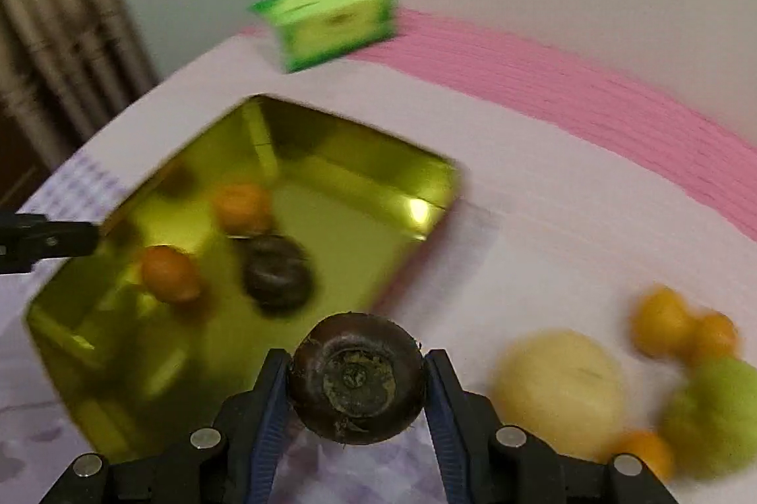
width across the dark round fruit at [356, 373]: 4 centimeters
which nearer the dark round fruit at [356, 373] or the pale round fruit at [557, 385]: the dark round fruit
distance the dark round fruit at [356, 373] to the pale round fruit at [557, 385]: 9 centimeters
